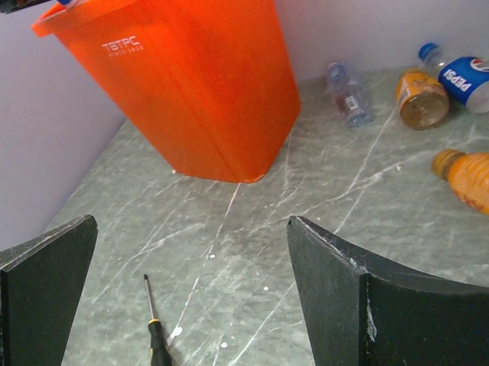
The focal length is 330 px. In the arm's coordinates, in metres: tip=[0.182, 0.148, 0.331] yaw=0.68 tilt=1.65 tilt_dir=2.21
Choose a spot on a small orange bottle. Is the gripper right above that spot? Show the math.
Small orange bottle: at (482, 174)
Where the gripper would land: below the image
Error right in the image ≈ 0.219 m
Error up in the image ≈ 0.179 m
Image right, in the arm's axes = (cos(yaw), sin(yaw)) = (cos(0.68), sin(0.68)) = (0.778, 0.629)
Image up, in the arm's axes = (-sin(yaw), cos(yaw)) = (-0.629, 0.778)
Move = error right · image right + error up · image up = 0.219 · (0.778, 0.629) + 0.179 · (-0.629, 0.778) = (0.058, 0.277) m
New position = tip + move = (0.182, 0.148) + (0.058, 0.277) = (0.240, 0.425) m
Length of the move = √(0.058² + 0.277²) = 0.283 m
Lined up (within 0.02 m)? 0.283 ≥ 0.02, so no
